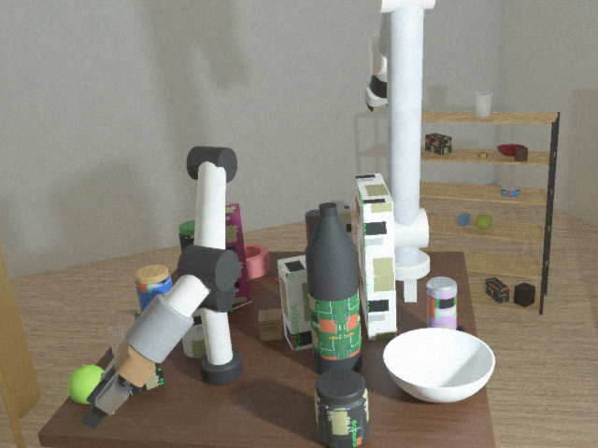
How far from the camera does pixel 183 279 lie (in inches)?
33.25

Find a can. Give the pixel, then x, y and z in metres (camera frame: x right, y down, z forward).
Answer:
(441, 303), at (0.255, 0.143, 1.106)

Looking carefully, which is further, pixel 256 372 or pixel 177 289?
pixel 256 372

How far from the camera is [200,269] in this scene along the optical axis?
0.833 metres

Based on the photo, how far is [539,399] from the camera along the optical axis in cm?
235.0

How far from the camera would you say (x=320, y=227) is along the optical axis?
1.025 m

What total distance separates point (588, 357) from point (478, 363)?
1.799 metres

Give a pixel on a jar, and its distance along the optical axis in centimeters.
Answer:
(341, 408), 89.6 centimeters

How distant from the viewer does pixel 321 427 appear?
3.034 ft

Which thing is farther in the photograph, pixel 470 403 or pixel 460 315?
pixel 460 315

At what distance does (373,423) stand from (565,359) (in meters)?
1.897

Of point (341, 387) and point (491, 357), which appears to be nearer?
point (341, 387)

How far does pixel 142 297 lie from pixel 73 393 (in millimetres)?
306

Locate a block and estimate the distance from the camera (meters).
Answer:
(410, 289), 1.326 meters

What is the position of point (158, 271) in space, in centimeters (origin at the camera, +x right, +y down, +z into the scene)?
(-30.4, 10.2, 133.7)

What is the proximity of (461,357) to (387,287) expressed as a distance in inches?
7.19

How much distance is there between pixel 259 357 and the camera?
1.180 meters

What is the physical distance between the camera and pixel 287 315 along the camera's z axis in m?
1.183

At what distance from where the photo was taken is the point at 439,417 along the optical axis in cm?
97.7

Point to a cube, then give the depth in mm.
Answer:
(270, 325), 1221 mm

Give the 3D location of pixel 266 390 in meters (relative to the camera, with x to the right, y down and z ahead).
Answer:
(-0.056, 0.291, 1.078)
